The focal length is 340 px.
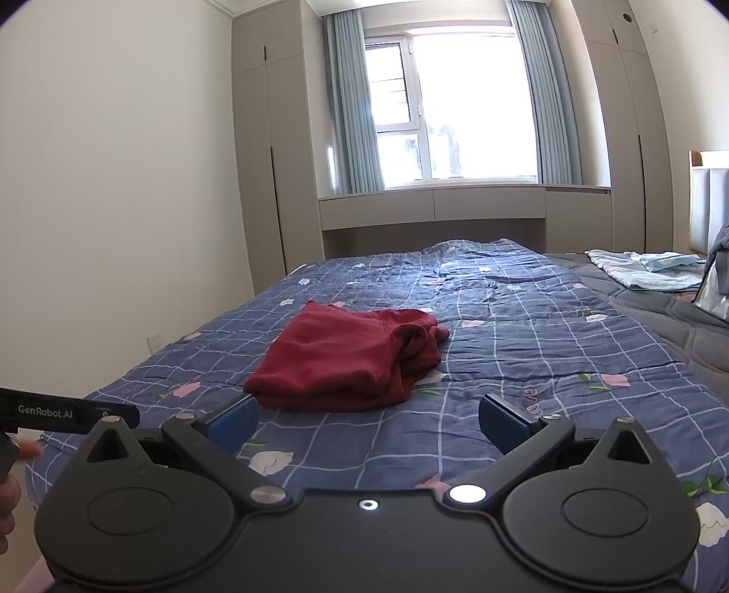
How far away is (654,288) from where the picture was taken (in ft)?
2.488

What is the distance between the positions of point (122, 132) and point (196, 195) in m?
0.637

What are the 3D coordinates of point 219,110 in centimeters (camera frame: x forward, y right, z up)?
(179.0, -98.3, 133.6)

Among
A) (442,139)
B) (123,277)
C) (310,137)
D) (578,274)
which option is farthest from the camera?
(442,139)

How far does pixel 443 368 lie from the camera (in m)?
0.452

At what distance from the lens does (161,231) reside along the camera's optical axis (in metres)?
1.439

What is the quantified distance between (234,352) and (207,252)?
1.459m

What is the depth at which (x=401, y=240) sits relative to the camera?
2196mm

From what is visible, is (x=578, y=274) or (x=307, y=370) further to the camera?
(x=578, y=274)

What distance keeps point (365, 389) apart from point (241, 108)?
2.319 meters

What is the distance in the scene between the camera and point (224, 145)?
189.1 centimetres

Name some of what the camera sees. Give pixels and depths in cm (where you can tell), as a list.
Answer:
- window bench [432,206]
- dark red garment [351,359]: 43.3 cm
- blue checked quilt [524,329]: 54.3 cm
- light blue cloth [648,276]: 84.4 cm
- grey blanket [659,329]

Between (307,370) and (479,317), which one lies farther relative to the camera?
(479,317)

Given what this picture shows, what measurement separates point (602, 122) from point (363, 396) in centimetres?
230.6

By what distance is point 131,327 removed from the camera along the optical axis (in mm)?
1249

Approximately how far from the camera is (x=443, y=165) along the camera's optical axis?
2.356m

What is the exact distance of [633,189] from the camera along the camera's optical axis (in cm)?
159.2

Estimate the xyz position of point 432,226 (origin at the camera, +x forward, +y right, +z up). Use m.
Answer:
(2.093, 0.401, 0.554)
